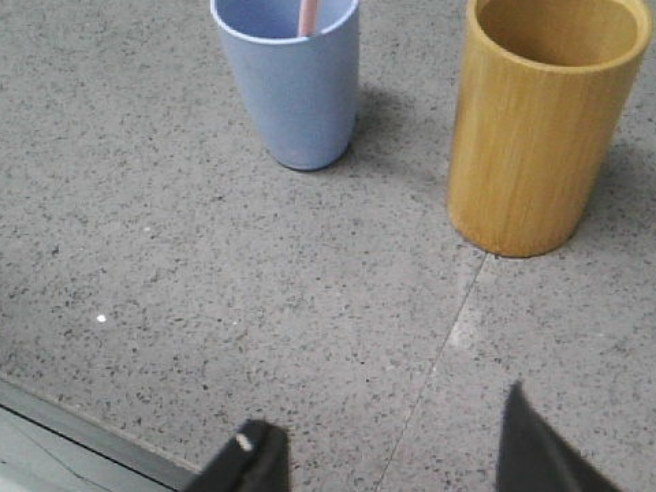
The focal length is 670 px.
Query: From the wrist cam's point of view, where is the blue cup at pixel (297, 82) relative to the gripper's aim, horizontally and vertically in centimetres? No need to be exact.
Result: Left by 5 cm, up by 4 cm.
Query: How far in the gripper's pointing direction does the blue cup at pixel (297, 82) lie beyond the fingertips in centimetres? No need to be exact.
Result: 27 cm.
